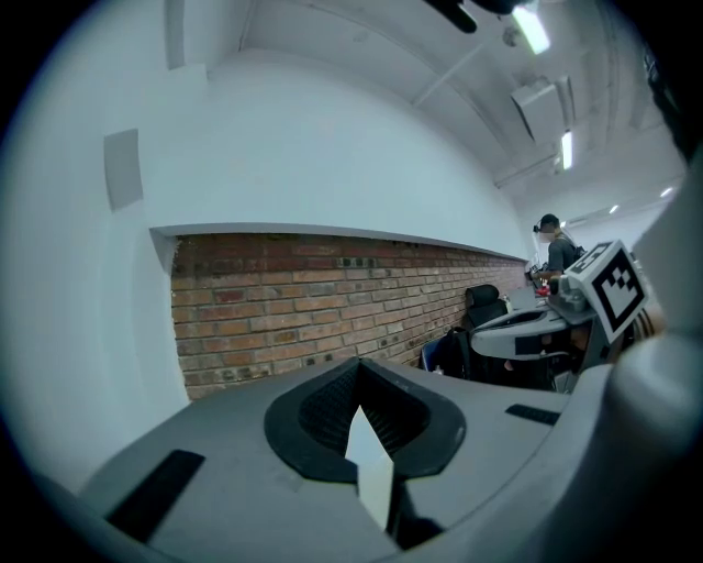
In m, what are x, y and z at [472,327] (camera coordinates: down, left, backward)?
(0.348, -0.881, -1.054)

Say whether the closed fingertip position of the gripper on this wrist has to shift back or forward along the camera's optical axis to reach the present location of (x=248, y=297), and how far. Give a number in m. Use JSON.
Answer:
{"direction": "forward", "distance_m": 0.445}

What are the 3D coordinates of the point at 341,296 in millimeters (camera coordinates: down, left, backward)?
(71, 56, -725)

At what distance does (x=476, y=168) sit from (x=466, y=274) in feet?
5.70

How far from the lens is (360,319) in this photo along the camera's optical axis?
752mm

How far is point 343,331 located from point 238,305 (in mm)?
431

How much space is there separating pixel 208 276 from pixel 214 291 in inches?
2.50

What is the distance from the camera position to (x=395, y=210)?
2.513ft

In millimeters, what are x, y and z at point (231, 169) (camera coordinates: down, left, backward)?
(-384, 426, -436)

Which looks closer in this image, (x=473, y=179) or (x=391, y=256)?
(x=391, y=256)

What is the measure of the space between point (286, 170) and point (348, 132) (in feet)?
1.56

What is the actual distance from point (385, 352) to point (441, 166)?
147.9 cm

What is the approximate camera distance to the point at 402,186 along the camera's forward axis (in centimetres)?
82.7

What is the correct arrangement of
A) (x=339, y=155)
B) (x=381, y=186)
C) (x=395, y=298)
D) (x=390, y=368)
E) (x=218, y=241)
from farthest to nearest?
1. (x=395, y=298)
2. (x=381, y=186)
3. (x=339, y=155)
4. (x=218, y=241)
5. (x=390, y=368)

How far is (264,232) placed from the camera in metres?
0.56

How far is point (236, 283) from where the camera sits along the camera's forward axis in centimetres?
54.2

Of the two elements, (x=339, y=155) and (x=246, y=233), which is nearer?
(x=246, y=233)

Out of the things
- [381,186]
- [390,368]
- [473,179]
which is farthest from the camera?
[473,179]

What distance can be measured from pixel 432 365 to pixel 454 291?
602 mm

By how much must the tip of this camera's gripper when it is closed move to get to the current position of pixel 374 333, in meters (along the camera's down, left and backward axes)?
(0.203, -0.089, -0.661)

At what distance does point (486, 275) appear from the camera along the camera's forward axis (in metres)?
1.50

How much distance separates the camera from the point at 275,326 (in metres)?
0.58

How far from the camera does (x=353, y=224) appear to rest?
63.7 cm

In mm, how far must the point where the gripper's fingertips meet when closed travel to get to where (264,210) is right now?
558

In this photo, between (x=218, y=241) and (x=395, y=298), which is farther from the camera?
(x=395, y=298)

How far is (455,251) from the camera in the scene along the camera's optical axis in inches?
48.58

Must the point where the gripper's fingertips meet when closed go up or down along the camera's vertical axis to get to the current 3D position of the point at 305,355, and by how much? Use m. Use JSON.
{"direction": "down", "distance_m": 0.248}
